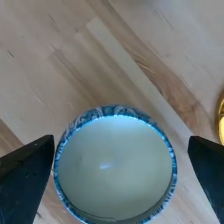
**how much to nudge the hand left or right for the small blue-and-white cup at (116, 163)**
Maybe 5 mm left.

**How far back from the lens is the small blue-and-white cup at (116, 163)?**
It's roughly 104 mm from the lens.

